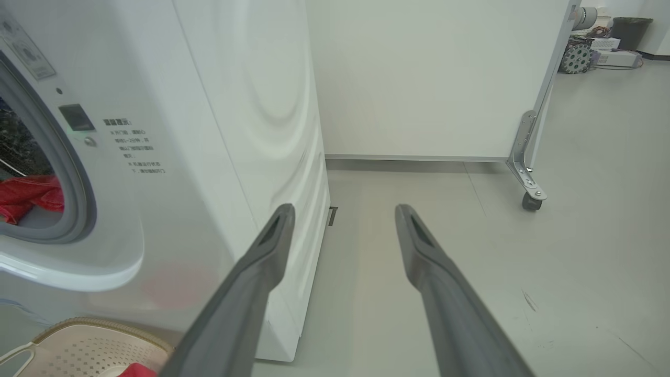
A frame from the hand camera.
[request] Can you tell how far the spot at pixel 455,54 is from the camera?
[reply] 64.6 cm
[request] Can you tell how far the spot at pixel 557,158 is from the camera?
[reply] 90.4 cm
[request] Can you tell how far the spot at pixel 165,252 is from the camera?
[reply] 26.5 cm
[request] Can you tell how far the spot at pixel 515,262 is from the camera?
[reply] 59.3 cm
